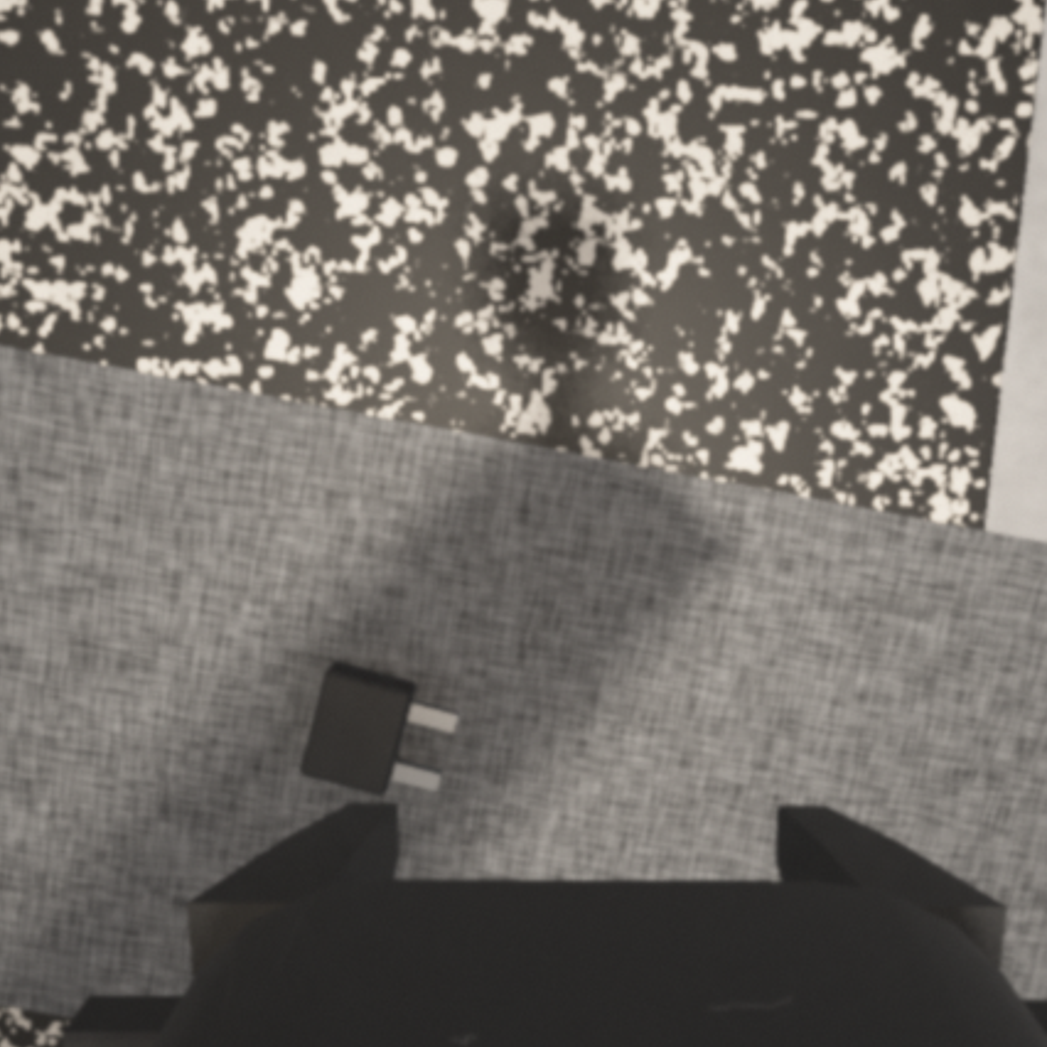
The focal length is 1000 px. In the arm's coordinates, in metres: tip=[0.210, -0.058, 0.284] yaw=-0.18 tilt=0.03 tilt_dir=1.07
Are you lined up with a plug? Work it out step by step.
Plug: at (369, 731)
Going straight down, the gripper lands at: (569, 559)
Offset right in the image ≈ -0.066 m
Offset up in the image ≈ -0.057 m
Image right, in the arm's axes = (cos(yaw), sin(yaw)) = (cos(-0.18), sin(-0.18)) = (0.984, -0.179)
Image up, in the arm's axes = (-sin(yaw), cos(yaw)) = (0.179, 0.984)
Move = offset right · image right + offset up · image up = -0.066 · (0.984, -0.179) + (-0.057) · (0.179, 0.984) = (-0.075, -0.044) m
Goal = tip + move = (0.210, -0.058) + (-0.075, -0.044) = (0.135, -0.102) m
Distance to move = √((-0.075)² + (-0.044)²) = 0.087 m
Lined up (within 0.02 m)? 0.087 ≥ 0.02, so no
